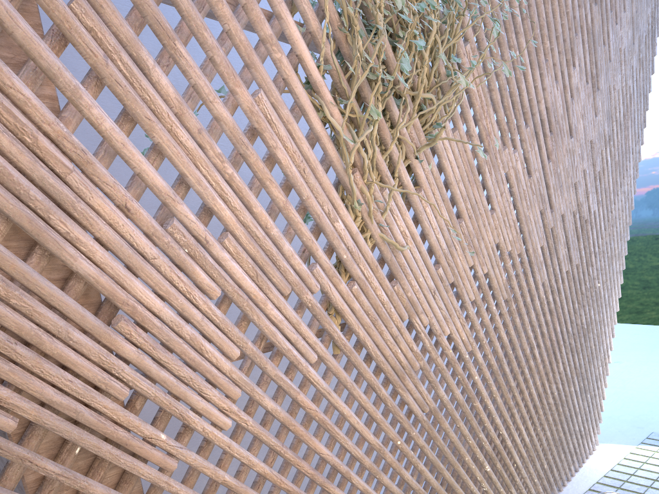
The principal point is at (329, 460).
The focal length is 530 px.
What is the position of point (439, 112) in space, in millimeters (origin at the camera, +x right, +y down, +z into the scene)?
(365, -1153, 1759)

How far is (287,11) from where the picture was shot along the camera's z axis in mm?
1213

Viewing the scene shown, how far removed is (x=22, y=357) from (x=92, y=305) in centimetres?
22

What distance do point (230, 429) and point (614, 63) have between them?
3.14 metres

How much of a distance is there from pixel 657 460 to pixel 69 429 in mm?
4938

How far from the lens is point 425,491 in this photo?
7.48 ft

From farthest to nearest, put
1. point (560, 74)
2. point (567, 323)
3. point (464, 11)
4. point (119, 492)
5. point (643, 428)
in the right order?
point (643, 428) → point (567, 323) → point (560, 74) → point (464, 11) → point (119, 492)

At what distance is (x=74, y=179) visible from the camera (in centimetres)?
93

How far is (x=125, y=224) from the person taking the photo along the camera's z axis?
1.01 metres

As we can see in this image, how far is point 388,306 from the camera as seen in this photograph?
178cm

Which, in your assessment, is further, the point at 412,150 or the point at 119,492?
the point at 412,150

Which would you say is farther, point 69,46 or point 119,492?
point 69,46

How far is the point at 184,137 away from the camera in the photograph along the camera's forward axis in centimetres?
108

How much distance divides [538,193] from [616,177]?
1.58 meters

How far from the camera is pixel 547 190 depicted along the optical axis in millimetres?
2740

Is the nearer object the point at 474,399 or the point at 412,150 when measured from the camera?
the point at 412,150

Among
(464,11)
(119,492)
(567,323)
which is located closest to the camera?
(119,492)

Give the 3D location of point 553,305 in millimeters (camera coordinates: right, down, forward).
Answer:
(1318, -908, 3121)

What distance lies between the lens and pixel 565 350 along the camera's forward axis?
3598 millimetres

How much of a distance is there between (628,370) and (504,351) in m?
5.76

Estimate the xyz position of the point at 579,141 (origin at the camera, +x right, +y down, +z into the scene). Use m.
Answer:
(1.39, -1.76, 2.93)

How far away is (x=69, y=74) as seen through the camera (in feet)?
2.93

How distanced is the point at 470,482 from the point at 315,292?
59.3 inches
